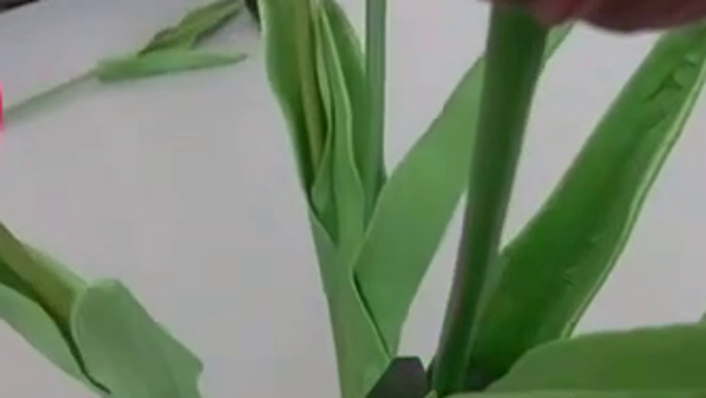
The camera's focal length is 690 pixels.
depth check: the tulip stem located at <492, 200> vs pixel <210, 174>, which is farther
Pixel <210, 174>
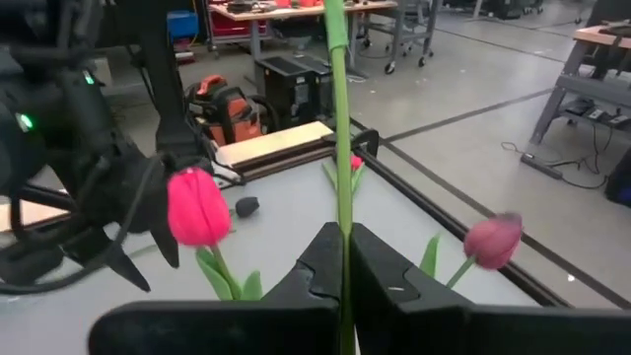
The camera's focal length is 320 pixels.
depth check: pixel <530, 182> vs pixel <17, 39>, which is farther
Pixel <530, 182>
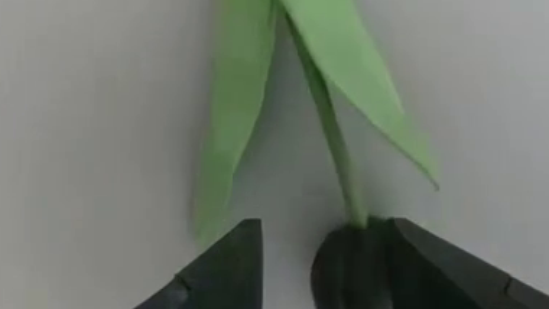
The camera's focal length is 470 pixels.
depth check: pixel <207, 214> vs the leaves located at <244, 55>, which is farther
Pixel <207, 214>
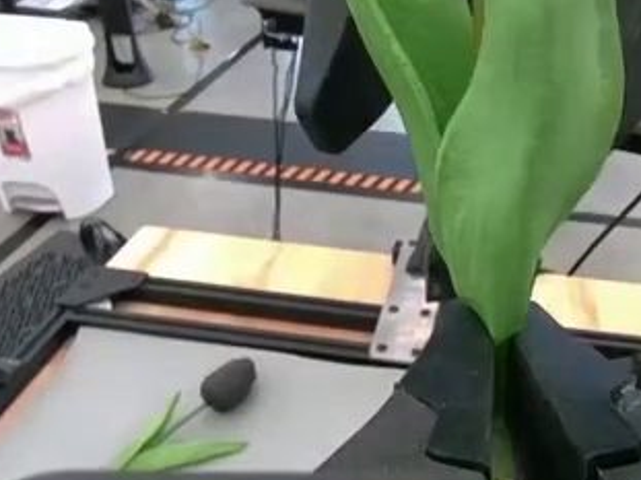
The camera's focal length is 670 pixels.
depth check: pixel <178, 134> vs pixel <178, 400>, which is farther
Pixel <178, 134>
